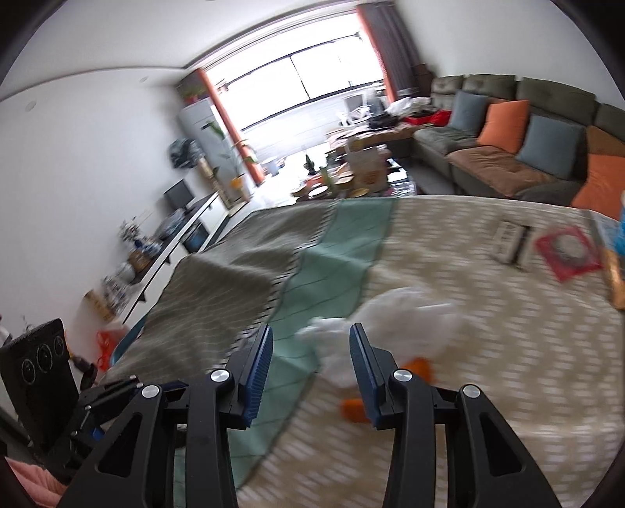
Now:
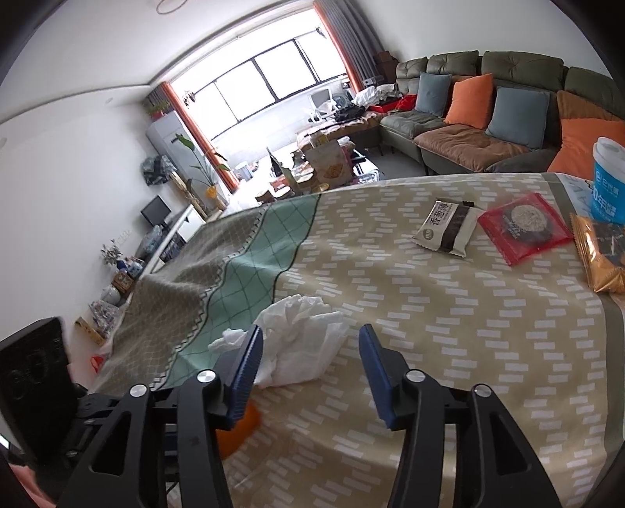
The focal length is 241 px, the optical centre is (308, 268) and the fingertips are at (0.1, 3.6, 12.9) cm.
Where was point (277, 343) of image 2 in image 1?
[380, 333]
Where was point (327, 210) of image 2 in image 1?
[405, 214]
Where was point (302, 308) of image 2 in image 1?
[408, 300]
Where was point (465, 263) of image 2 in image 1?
[529, 276]
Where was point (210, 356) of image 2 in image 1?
[290, 344]
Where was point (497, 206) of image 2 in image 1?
[548, 233]
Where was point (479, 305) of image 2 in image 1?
[541, 309]
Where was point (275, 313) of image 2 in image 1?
[385, 303]
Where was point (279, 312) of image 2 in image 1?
[388, 303]
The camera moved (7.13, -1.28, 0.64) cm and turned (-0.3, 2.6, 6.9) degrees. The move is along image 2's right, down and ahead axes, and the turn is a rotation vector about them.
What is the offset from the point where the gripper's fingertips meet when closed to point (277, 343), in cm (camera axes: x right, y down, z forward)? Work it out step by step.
Same point in image 1: (380, 333)
Lens distortion: small
Without the rotation = (380, 333) rotated by (0.3, -2.6, -6.9) degrees = (375, 322)
Parallax in x = 375 - 277 = 98 px
Pixels from centre = 375 - 308 = 67 px
Depth = (focal length · move right - pixels from centre · move ahead) / parallax = (241 · 7.13 - 67 · 0.64) / 98 = (1718.33 - 42.88) / 98 = 1675.45 / 98 = 17.1 cm
Right of the camera ≈ -2.3 cm
Down from the camera ≈ 5.5 cm
From the fingertips = (right, down, depth) - fingertips = (-2.3, 5.5, 17.1) - (0.1, 3.6, 12.9) = (-2.4, 1.9, 4.2) cm
Is that point where the fingertips would close? no
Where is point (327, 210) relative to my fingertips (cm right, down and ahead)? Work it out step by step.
Same point in image 1: (405, 214)
Lens distortion: too large to triangulate
Depth by eye ≈ 25.8 cm
Right of the camera ≈ 2.1 cm
Down from the camera ≈ -6.4 cm
From the fingertips = (right, down, depth) - fingertips = (2.1, -6.4, 25.8) - (0.1, 3.6, 12.9) = (2.0, -10.0, 12.9) cm
Is that point where the fingertips would close? no
